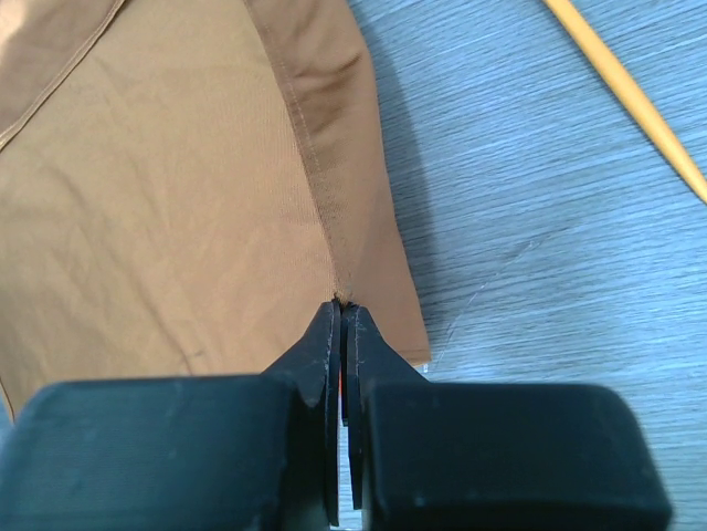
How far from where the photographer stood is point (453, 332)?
228 millimetres

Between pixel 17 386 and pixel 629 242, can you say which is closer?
pixel 629 242

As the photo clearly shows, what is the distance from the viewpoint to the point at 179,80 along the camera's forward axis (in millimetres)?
263

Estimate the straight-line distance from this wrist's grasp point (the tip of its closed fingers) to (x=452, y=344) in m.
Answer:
0.099

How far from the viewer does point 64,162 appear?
31.6 cm

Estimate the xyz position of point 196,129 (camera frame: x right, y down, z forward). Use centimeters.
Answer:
(-9.6, -8.2, 26.1)

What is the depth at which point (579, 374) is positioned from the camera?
0.207 meters

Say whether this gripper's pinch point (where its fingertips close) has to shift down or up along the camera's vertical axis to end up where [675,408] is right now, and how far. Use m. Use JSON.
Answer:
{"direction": "down", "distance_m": 0.047}

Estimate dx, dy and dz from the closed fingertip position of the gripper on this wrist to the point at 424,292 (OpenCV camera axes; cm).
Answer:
(4.0, -0.3, 8.3)

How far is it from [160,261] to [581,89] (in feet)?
0.848

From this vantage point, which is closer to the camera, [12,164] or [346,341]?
[346,341]

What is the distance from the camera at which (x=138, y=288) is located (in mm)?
291

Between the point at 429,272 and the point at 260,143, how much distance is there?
0.389ft

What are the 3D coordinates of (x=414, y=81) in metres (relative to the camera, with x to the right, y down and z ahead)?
(0.031, -0.097, 0.228)

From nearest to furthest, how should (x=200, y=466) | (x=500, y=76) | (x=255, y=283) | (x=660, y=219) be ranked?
(x=200, y=466)
(x=660, y=219)
(x=500, y=76)
(x=255, y=283)

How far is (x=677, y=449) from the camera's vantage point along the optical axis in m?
0.194

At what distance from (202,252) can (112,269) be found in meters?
0.085

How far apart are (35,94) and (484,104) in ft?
1.084

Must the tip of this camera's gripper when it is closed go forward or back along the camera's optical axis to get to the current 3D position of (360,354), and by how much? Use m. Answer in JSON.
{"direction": "back", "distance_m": 0.052}

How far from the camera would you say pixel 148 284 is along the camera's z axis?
0.287 meters

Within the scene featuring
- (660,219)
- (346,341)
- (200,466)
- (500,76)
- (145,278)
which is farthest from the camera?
(145,278)

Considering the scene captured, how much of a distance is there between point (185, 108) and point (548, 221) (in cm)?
21.8

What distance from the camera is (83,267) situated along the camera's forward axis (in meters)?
0.316

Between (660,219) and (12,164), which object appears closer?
(660,219)

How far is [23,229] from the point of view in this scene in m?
0.350

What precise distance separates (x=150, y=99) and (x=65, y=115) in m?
0.089

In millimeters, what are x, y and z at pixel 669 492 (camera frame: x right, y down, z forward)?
(143, 104, 195)
